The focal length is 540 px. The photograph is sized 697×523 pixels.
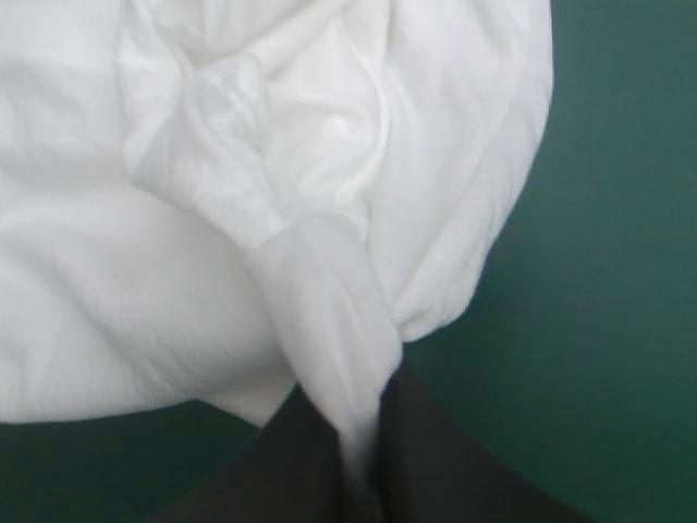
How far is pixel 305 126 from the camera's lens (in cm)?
18.1

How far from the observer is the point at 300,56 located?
187 mm

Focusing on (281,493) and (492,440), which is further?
(492,440)

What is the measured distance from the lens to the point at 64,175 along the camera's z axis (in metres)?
0.194

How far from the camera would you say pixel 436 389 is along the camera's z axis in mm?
216

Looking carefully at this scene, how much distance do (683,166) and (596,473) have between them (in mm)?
122

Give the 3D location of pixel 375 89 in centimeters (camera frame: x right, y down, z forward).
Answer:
(1.0, -5.0, 18.5)

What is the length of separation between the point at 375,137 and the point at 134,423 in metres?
0.161

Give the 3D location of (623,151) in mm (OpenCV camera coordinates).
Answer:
(101, -31, 198)

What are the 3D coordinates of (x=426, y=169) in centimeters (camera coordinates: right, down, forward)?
(2.7, -2.3, 18.3)

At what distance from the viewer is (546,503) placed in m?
0.062

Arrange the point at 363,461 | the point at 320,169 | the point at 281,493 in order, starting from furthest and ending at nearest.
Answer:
the point at 320,169
the point at 363,461
the point at 281,493

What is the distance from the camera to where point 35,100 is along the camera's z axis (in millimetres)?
196

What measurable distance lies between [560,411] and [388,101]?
13.6 centimetres

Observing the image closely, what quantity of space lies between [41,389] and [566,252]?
7.69 inches

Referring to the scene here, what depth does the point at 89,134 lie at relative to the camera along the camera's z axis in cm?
19.4

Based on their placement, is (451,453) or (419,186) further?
(419,186)

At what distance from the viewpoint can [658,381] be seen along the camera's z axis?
20.6cm

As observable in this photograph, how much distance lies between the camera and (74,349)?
188mm

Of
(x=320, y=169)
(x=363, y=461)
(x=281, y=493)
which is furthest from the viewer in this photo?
(x=320, y=169)

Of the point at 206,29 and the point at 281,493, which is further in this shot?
the point at 206,29

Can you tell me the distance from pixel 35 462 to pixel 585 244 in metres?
0.252

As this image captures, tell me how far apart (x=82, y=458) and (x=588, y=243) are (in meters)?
0.231
